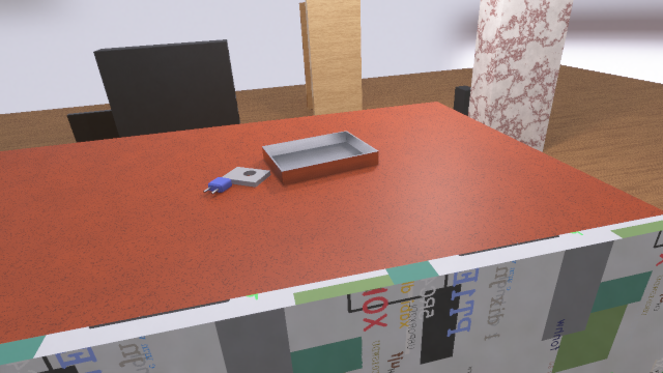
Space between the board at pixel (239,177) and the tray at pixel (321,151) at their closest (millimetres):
9
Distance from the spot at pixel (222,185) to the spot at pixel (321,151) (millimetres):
263
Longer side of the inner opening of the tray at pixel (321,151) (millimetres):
207
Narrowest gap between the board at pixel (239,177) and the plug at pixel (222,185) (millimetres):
8
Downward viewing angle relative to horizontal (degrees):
26
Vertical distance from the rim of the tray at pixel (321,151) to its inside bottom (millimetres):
27
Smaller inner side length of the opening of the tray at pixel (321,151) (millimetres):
155
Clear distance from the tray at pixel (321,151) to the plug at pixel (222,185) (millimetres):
92
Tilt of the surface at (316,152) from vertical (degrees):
88
